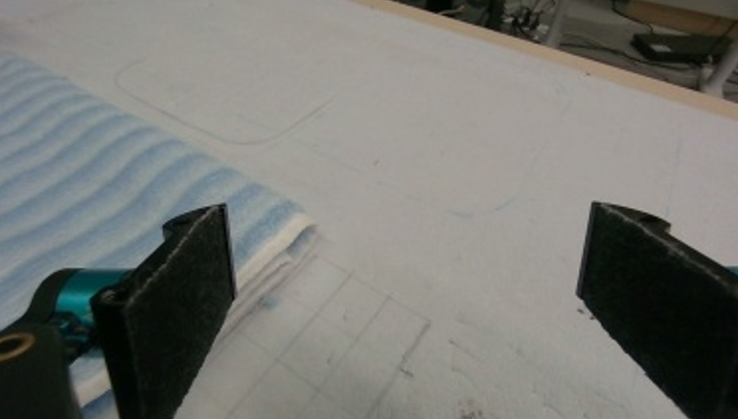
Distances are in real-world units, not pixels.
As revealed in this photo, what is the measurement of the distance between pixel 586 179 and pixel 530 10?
1.947 metres

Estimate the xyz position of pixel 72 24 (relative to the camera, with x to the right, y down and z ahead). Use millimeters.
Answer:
(-249, -155, 353)

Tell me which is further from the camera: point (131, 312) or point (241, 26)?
point (241, 26)

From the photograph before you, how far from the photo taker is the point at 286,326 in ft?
0.557

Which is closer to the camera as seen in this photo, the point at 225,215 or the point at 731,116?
the point at 225,215

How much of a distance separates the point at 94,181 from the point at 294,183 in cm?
10.4

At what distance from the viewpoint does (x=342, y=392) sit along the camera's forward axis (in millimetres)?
153

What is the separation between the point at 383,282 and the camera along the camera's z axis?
188mm

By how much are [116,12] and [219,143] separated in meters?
0.231

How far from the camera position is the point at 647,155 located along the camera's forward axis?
0.264 meters

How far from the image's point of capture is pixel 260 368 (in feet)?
0.515

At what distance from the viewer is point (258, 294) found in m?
0.178

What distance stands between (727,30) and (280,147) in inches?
89.40

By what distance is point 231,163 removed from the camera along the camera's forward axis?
0.774 ft

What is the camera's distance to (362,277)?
0.189m

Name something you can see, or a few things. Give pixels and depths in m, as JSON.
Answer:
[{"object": "towel", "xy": [70, 211], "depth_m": 0.205}]

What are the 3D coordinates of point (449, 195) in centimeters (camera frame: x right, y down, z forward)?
(4.2, -0.7, 22.9)

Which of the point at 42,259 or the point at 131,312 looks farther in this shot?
the point at 42,259
